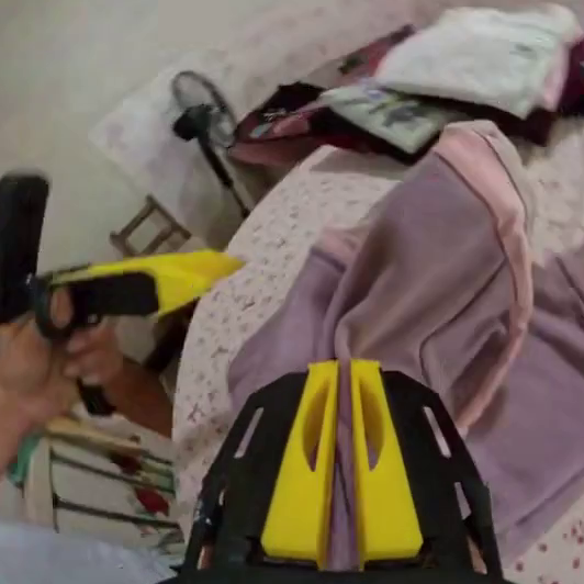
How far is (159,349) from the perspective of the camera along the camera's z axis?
1.885 m

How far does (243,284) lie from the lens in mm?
479

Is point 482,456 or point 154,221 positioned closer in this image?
point 482,456

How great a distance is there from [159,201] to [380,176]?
137.1 cm

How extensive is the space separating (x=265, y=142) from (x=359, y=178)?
3.894 ft

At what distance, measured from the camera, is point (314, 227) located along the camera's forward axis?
0.479 m

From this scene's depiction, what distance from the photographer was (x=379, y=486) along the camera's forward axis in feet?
0.197

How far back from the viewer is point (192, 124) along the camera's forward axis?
3.921 feet

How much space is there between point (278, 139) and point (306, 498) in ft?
5.208

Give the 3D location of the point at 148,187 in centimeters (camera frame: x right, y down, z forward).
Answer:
(-74.9, -57.1, 153.1)

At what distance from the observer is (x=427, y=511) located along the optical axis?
52 millimetres

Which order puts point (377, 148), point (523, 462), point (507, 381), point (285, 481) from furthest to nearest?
point (377, 148) > point (507, 381) > point (523, 462) > point (285, 481)

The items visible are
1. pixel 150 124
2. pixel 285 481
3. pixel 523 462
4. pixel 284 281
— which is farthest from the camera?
pixel 150 124

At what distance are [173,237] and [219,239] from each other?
10.33 inches

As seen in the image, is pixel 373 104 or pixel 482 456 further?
pixel 373 104

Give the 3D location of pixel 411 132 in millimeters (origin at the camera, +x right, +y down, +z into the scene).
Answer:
(170, -253, 427)

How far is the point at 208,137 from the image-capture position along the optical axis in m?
1.285

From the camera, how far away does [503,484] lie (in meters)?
0.138

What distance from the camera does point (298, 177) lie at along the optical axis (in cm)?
66.4

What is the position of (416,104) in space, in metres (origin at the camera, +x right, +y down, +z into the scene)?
(0.183, -0.311, 0.433)

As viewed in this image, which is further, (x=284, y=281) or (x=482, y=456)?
(x=284, y=281)

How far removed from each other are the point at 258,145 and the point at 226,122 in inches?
9.50

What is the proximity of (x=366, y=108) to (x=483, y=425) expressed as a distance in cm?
51.3
